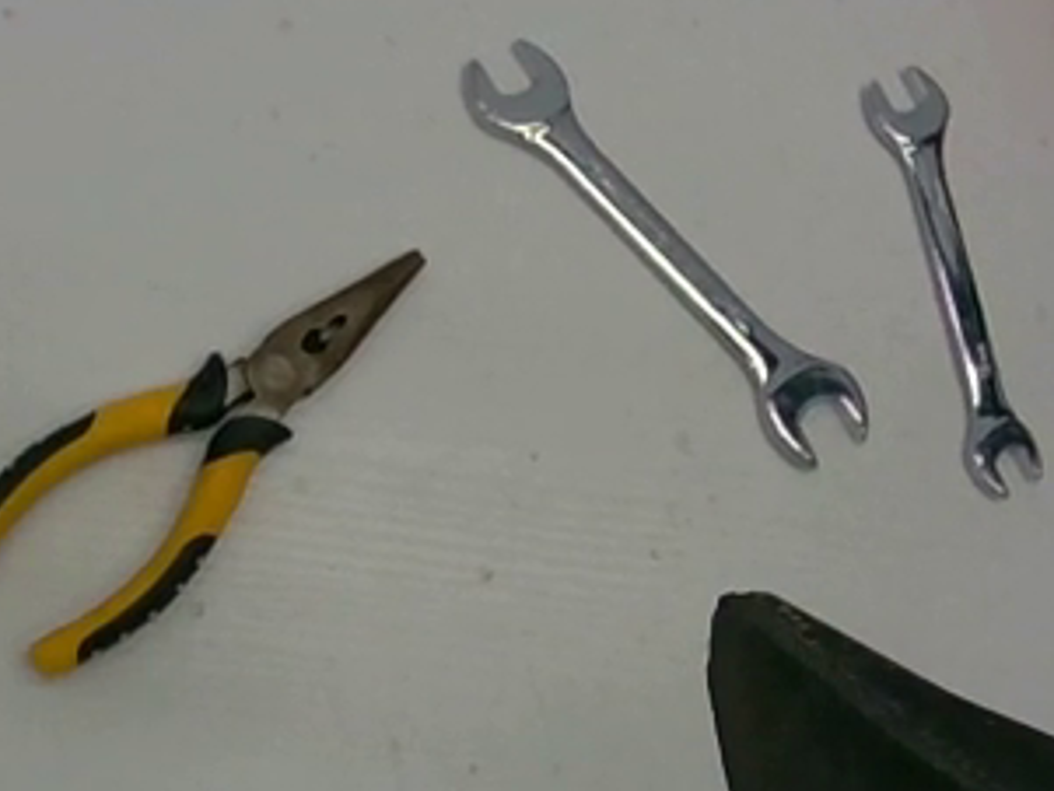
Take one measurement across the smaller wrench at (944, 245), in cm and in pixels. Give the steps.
Physical span ≈ 12.1 cm
Opposite edges: (905, 109), (1005, 452)
Apparent span = √((1005 − 905)² + (452 − 109)²) = 357 px
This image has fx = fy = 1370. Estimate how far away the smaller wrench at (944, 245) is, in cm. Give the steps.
Depth = focal length × physical span ÷ apparent span = 1370 × 12.1 ÷ 357 = 46.4 cm
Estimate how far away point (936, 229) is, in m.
0.459
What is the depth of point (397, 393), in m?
0.409
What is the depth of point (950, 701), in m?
0.108
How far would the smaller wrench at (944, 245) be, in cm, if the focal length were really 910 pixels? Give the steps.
Depth = focal length × physical span ÷ apparent span = 910 × 12.1 ÷ 357 = 30.8 cm
